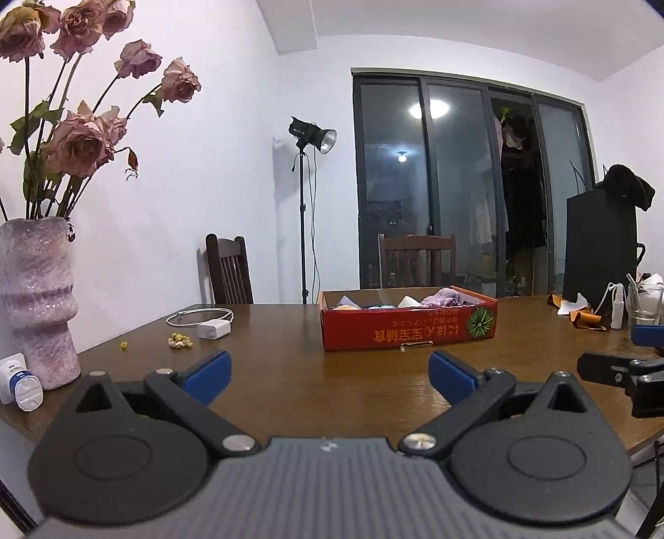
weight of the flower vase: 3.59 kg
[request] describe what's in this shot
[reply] A gripper's black jaws with blue tips face a brown table holding a red box of small items, with a vase of dried pink roses on the left and dark-framed sliding glass doors behind.
[request] Give me the depth of point x=377, y=80. Measure in feet.
[reply] 7 feet
[request] Pick the farther one: the brown wooden table near x=290, y=382 or the shallow red cardboard box near x=408, y=327.
[reply] the shallow red cardboard box
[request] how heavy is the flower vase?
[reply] The flower vase weighs 3.59 kg.
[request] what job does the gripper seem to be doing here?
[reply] It looks like tidying loose items on the table into the box, though nothing is being held yet.
